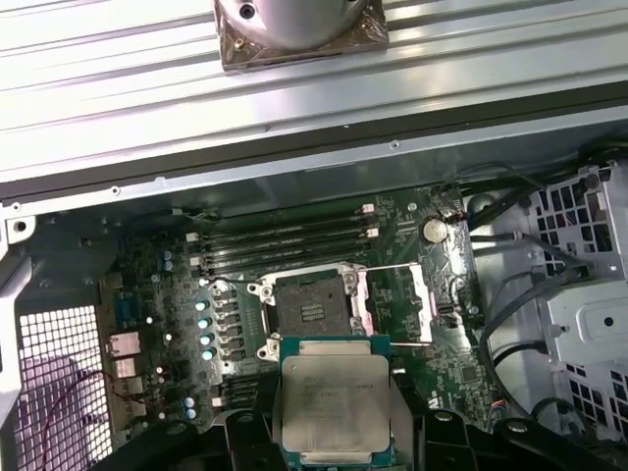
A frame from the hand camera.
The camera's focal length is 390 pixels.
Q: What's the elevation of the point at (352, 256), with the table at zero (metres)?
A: 0.017 m.
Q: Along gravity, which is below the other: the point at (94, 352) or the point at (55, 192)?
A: The point at (94, 352).
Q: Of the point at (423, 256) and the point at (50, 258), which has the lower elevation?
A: The point at (423, 256).
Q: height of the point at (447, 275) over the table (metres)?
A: 0.016 m.
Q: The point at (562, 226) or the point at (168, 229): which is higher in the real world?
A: The point at (562, 226).
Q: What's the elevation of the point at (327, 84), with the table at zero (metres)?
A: 0.000 m.
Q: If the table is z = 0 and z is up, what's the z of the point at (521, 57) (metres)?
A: 0.000 m.
